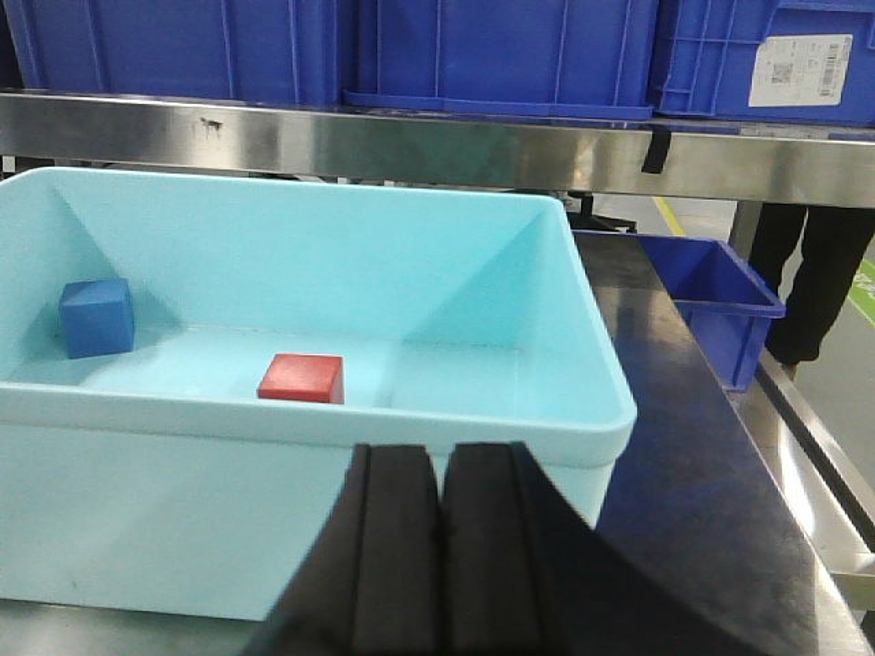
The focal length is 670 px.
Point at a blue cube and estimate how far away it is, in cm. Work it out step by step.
Location: (96, 319)
Edges: (92, 280), (100, 355)
Apparent size = sqrt((100 - 92)^2 + (355 - 280)^2) = 75 px
Real size ≈ 4.6 cm
Depth = focal length * real size / apparent size = 670 * 4.6 / 75 = 41.1 cm
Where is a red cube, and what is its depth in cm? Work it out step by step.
Location: (302, 379)
Edges: (264, 375), (343, 380)
Apparent size = sqrt((343 - 264)^2 + (380 - 375)^2) = 79 px
Real size ≈ 3.6 cm
Depth = focal length * real size / apparent size = 670 * 3.6 / 79 = 30.5 cm
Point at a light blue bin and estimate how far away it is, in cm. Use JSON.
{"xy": [588, 412], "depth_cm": 24.1}
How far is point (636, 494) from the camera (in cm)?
32.1
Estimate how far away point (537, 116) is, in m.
0.69
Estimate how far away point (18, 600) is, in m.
0.25
